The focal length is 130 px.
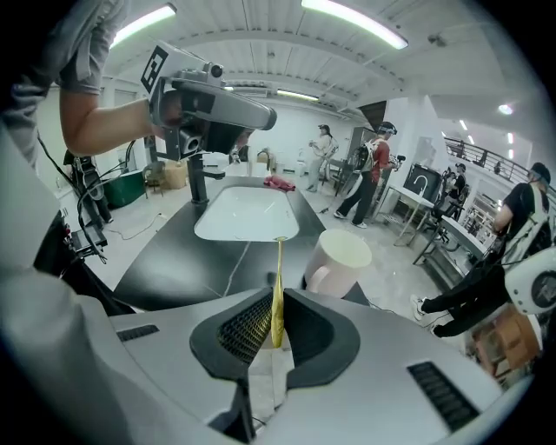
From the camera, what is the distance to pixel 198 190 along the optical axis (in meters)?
0.411

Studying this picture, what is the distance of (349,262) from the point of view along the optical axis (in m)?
0.152

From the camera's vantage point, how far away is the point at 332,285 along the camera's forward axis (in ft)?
0.554

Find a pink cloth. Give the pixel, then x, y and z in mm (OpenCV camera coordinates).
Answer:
(280,183), at (10, -207, 661)

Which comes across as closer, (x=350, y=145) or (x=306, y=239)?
(x=306, y=239)

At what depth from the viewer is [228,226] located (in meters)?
0.396

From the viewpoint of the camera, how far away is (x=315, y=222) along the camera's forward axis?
16.26 inches

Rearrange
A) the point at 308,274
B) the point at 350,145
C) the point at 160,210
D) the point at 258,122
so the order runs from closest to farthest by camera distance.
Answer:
1. the point at 258,122
2. the point at 308,274
3. the point at 160,210
4. the point at 350,145

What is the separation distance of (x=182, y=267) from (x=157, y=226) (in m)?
1.854

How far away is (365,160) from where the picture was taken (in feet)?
5.022

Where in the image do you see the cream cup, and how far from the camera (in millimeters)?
(341,256), 159 millimeters

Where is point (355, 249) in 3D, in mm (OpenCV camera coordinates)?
(113, 38, 174)

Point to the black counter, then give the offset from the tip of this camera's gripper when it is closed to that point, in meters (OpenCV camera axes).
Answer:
(173, 261), offset (-0.206, 0.023, 0.114)

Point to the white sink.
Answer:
(248, 212)

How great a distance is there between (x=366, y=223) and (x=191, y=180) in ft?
8.522

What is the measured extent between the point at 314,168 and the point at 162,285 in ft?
10.218

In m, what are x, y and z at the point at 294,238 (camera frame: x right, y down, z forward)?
(0.040, 0.038, 0.331)

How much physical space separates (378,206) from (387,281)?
1.501 metres

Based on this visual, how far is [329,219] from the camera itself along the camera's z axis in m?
2.145

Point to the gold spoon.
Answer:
(278, 278)

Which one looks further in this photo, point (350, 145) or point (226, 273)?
point (350, 145)

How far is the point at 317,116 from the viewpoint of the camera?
3.682 m
